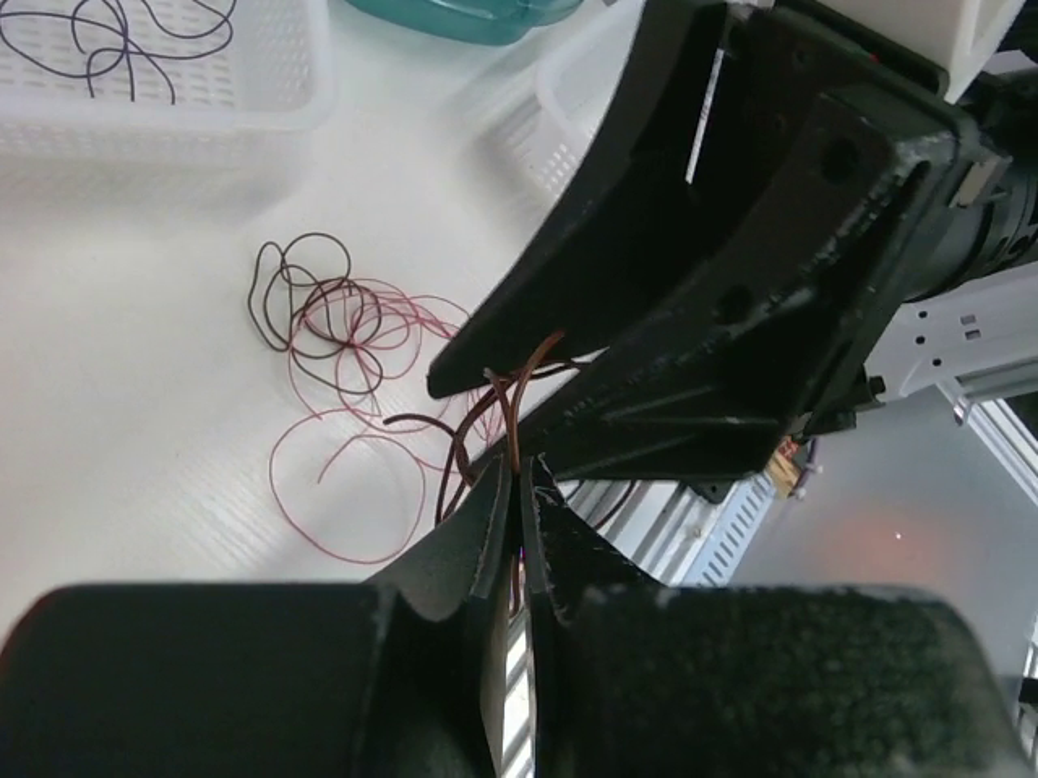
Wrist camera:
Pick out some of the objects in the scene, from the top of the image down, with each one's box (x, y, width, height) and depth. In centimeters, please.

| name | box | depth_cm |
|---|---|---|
| white plastic basket | [0, 0, 334, 196] | 45.1 |
| white plastic basket | [527, 0, 115, 198] | 52.8 |
| black wire | [247, 232, 139, 165] | 44.6 |
| red wire | [289, 279, 170, 134] | 46.9 |

